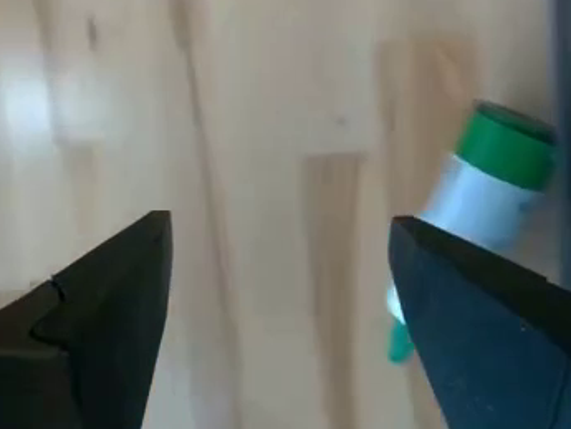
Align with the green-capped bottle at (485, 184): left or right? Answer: right
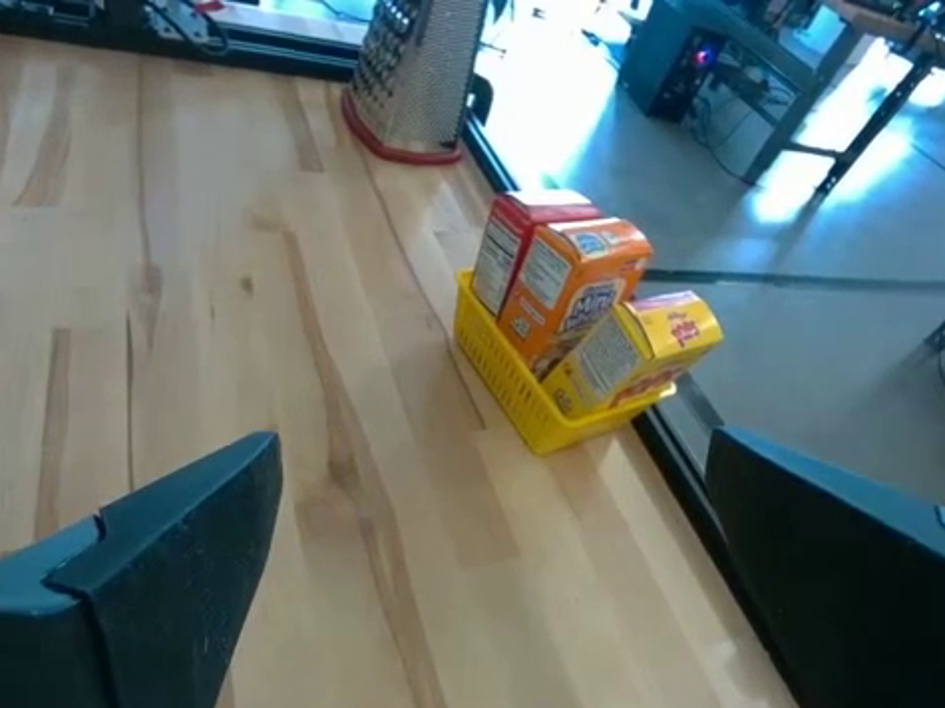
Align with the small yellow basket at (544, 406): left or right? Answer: right
